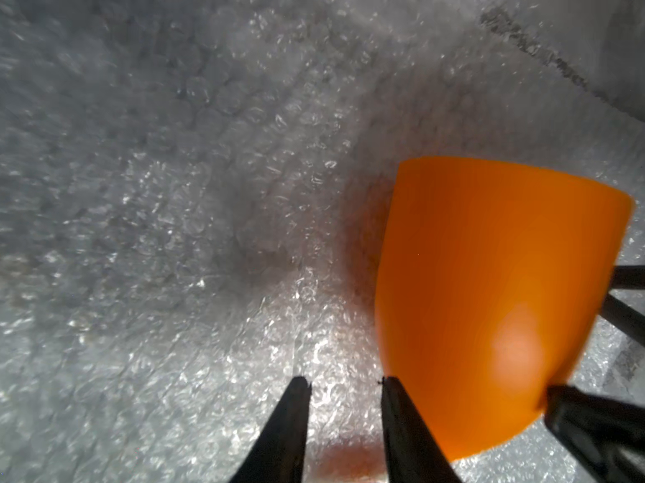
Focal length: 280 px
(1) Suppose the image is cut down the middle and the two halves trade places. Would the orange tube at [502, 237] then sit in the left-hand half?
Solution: Yes
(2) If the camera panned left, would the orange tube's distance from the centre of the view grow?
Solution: Yes
